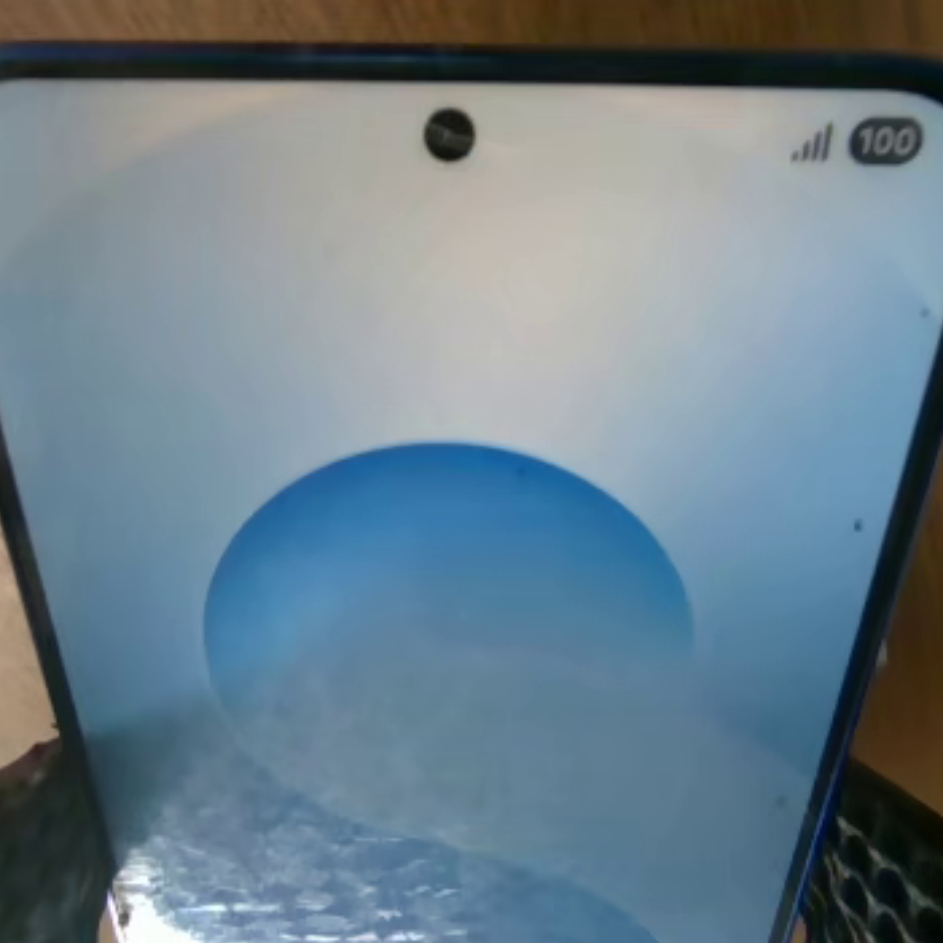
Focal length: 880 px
<question>What lateral and vertical jog brings the TCP onto the line toward the phone at pixel (463, 334)? In centimetres, please. Number only. Use signs: + is right and down.</question>
<answer>0.1, -5.4</answer>
